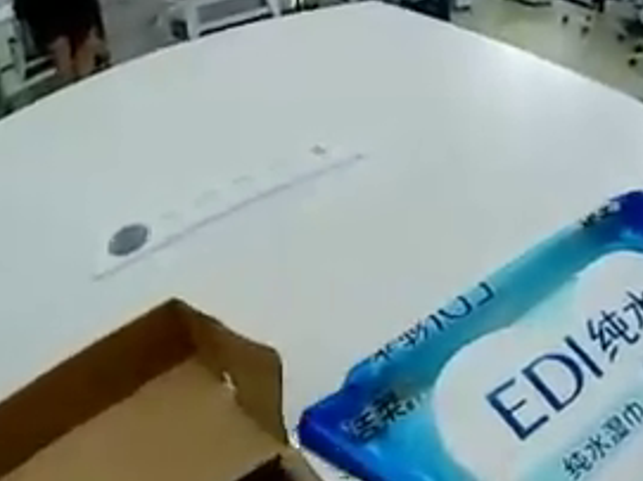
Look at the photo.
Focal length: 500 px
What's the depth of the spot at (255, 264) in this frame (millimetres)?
402 mm
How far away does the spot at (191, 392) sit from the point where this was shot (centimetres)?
26.7 cm
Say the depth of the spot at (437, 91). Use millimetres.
642 mm
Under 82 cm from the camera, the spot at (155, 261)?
yes
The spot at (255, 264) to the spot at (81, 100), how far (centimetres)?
58.8 cm
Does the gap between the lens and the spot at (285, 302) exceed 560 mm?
no
